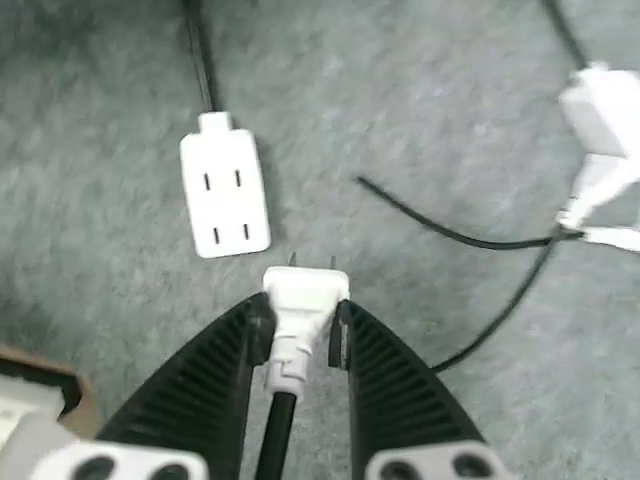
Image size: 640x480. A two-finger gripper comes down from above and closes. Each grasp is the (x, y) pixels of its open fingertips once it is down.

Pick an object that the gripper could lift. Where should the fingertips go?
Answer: [[161, 189], [286, 176]]

